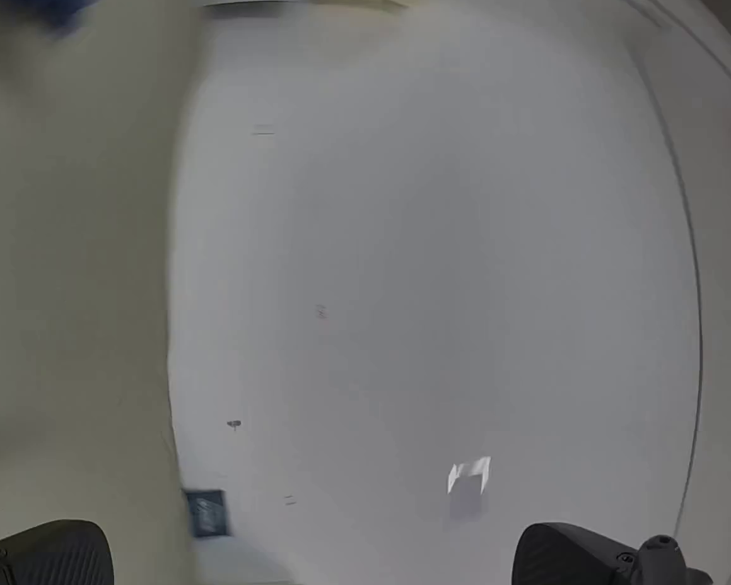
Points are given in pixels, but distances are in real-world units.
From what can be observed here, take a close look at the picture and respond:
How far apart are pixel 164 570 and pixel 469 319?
1.22 m

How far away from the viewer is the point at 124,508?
19.86 inches

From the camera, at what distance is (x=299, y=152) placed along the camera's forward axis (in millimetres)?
1191

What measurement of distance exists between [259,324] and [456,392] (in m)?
0.71

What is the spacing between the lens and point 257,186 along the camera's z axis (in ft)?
3.73

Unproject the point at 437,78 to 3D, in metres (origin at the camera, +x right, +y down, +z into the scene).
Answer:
(0.329, -0.929, 1.387)

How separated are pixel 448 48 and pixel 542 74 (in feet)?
1.81

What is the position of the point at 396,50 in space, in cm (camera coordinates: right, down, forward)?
(16.5, -106.8, 137.0)

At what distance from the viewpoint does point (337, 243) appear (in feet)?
3.84

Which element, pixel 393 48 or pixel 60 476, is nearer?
pixel 60 476

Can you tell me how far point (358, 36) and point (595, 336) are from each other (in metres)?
1.63

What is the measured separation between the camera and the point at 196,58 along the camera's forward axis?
106.8 cm

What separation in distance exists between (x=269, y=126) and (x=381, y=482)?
1.30m

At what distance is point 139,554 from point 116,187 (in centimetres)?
77.8

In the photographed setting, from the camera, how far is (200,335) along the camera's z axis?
1023mm

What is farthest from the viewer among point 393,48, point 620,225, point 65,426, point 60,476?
point 620,225

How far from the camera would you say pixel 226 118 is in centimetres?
115.2

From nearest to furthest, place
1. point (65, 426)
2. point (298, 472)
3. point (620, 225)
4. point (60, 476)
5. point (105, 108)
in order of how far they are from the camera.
point (60, 476)
point (65, 426)
point (105, 108)
point (298, 472)
point (620, 225)

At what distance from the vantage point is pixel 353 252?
1178 millimetres

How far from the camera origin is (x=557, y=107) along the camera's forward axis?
1543 mm

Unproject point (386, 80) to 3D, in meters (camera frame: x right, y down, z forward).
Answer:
(0.109, -0.869, 1.325)

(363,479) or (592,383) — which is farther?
(592,383)

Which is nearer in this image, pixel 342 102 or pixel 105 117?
pixel 105 117
